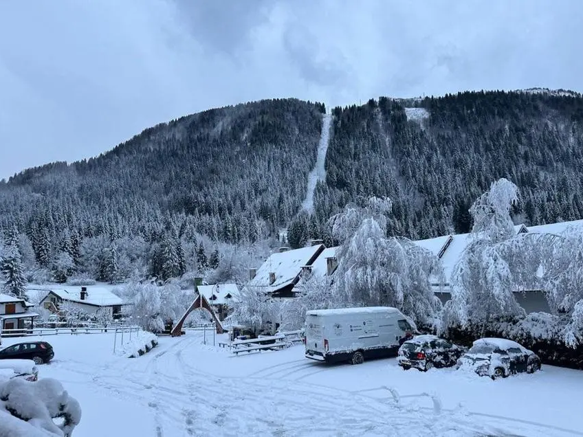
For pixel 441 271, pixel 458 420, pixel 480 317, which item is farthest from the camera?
pixel 441 271

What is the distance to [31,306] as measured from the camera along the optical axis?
2603 inches

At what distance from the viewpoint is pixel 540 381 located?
15783mm

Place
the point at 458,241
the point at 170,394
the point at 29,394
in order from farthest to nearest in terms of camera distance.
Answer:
the point at 458,241, the point at 170,394, the point at 29,394

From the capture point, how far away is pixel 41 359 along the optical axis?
25.1 m

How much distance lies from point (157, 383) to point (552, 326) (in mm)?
17477

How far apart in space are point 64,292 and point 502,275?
77.9m

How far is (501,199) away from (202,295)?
41.5 metres

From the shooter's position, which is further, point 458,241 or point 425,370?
point 458,241

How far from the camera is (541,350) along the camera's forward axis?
18460 mm

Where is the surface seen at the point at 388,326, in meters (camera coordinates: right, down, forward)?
(5.37, 5.95, 22.74)

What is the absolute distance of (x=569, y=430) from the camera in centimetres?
1031

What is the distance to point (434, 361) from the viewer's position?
18.4m

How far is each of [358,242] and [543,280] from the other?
11297 mm

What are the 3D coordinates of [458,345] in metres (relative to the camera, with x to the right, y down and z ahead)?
(9.00, 6.86, 22.28)

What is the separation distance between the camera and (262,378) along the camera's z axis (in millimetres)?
18108

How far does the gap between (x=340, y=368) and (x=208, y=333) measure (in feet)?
114

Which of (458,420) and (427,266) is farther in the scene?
(427,266)

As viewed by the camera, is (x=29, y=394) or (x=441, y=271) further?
(x=441, y=271)

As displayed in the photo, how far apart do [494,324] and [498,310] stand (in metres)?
0.75

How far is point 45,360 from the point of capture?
83.0 ft

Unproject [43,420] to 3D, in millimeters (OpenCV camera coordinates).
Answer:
(-3503, 2853, 5759)

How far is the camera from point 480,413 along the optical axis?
1195cm
